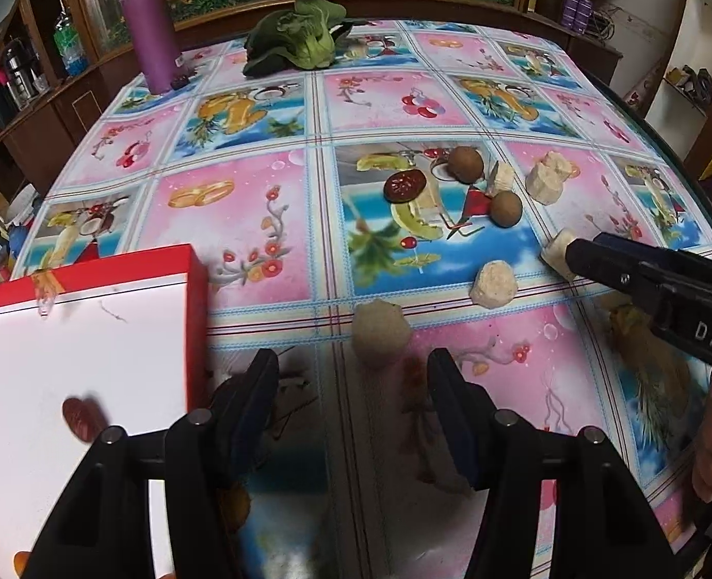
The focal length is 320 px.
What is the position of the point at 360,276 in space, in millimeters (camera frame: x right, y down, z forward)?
(3, -7, 168)

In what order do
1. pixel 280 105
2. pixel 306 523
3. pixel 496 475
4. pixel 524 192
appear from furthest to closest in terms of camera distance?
pixel 280 105 → pixel 524 192 → pixel 306 523 → pixel 496 475

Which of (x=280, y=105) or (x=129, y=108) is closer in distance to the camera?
(x=280, y=105)

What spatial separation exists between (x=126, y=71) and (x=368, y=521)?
4.779ft

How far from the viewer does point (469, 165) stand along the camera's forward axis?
0.189 meters

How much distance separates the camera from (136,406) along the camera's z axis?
0.124 m

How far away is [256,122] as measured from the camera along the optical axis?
24.6 cm

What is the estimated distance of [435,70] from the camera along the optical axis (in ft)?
1.011

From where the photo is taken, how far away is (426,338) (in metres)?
0.151

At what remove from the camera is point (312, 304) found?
160mm

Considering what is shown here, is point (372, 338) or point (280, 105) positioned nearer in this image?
point (372, 338)

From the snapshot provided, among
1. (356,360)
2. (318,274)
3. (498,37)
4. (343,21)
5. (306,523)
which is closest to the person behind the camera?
(306,523)

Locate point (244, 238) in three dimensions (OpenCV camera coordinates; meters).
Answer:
(-0.067, -0.030, 0.182)

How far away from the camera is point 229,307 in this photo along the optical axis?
0.522 feet

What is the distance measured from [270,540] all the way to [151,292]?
0.475ft

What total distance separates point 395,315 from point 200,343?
92 millimetres

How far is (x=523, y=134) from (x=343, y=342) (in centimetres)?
25.1

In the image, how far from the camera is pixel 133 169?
0.226 m

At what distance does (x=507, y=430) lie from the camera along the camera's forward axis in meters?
0.067

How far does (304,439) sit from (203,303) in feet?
0.277

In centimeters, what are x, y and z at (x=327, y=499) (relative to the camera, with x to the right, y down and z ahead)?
(-1.2, 8.9, 11.3)

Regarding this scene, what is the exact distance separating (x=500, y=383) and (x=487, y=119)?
0.239m

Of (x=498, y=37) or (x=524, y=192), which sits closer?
(x=524, y=192)
